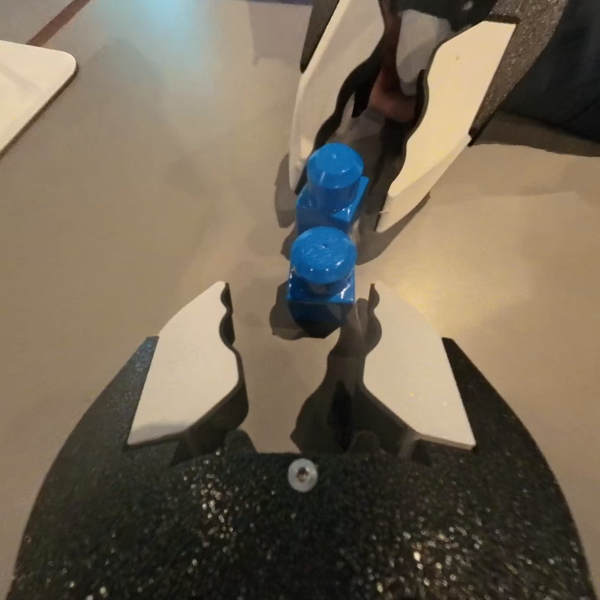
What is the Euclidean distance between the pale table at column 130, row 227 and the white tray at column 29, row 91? 192 mm
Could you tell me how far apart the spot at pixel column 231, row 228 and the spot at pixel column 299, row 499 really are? 163 mm
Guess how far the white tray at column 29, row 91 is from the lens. 228 mm
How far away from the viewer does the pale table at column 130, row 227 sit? 179 mm
